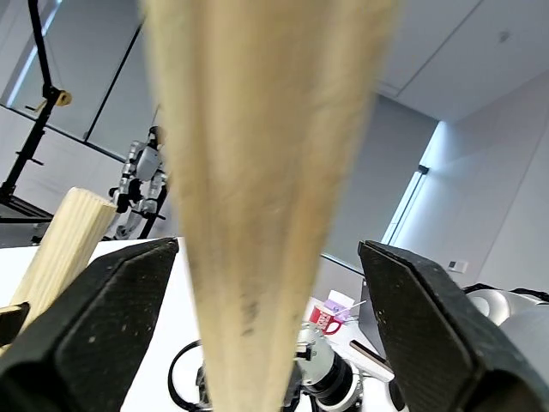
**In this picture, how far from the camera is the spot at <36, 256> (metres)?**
Roughly 0.204 m from the viewpoint.

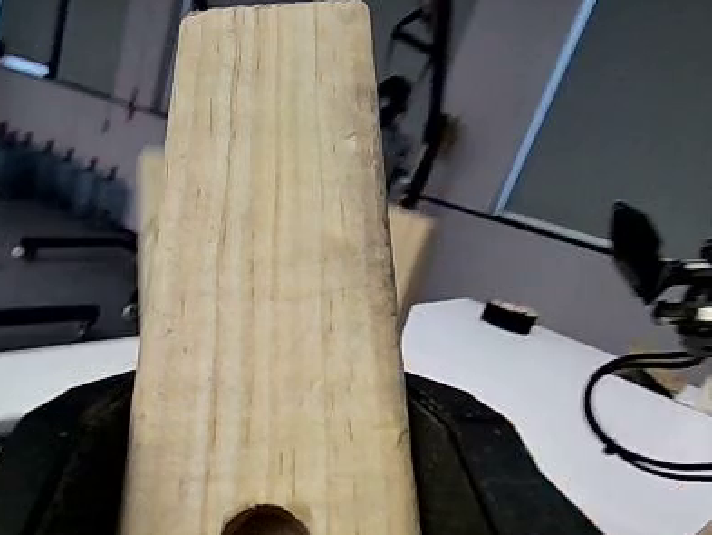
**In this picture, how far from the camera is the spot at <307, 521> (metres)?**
Roughly 0.067 m from the viewpoint.

